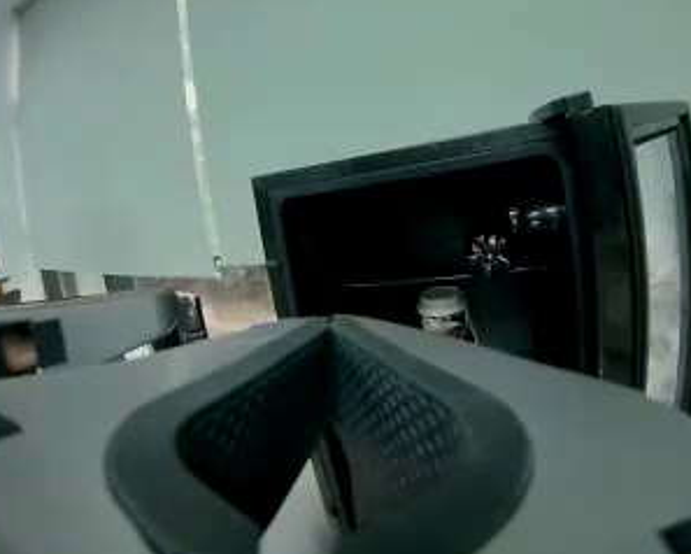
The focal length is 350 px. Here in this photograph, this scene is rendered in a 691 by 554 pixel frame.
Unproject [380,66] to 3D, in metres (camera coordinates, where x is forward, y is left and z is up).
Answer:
(0.814, -0.098, 0.553)

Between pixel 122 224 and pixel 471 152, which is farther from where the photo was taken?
pixel 122 224

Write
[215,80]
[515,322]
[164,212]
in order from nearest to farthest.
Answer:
[515,322]
[215,80]
[164,212]

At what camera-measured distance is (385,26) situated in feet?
2.52

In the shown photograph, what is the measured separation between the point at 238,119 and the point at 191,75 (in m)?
0.28

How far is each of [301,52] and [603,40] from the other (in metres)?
0.84

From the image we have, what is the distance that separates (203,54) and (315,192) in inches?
39.35

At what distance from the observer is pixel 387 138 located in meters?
0.88

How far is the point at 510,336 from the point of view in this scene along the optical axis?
2.242 feet

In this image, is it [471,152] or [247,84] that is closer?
[471,152]

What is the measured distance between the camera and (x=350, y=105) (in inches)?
34.80

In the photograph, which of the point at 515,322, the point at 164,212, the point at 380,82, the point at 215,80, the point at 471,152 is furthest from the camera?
the point at 164,212

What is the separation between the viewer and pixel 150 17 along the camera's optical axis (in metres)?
1.03

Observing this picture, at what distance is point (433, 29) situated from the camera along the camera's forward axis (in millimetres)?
730

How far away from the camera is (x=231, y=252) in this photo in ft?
3.97

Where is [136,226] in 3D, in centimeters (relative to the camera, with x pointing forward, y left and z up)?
(138.0, 89.6, 16.7)

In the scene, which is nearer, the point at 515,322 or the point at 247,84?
the point at 515,322

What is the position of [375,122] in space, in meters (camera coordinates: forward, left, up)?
(0.877, -0.084, 0.410)

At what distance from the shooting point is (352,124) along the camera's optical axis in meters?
0.90

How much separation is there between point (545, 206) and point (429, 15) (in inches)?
27.28

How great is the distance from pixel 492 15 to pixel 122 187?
1.55m

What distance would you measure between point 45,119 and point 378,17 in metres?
1.97

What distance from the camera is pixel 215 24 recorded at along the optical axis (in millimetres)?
938
